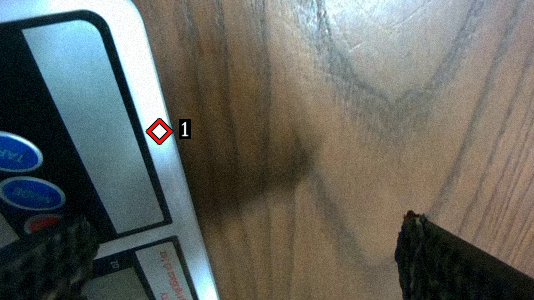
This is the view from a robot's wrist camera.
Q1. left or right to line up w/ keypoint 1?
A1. Left, that's it.

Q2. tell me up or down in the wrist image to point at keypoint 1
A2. Go up to aim at keypoint 1.

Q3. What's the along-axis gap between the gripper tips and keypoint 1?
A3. Roughly 9 mm.

